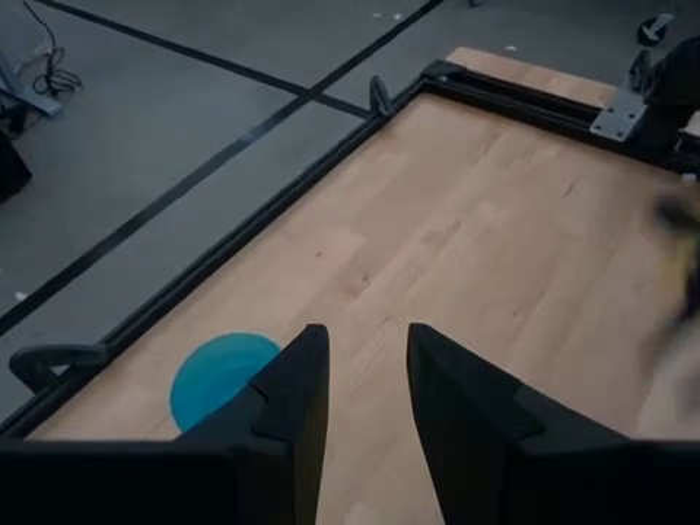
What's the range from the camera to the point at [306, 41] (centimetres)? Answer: around 254.7 cm
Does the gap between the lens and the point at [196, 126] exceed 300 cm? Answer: no
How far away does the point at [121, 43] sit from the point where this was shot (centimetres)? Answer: around 269.2 cm
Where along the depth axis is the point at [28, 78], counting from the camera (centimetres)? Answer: around 246.5 cm
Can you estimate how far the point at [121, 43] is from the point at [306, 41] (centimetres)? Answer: around 111.1 cm
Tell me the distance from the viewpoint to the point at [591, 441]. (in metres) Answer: around 0.060 m
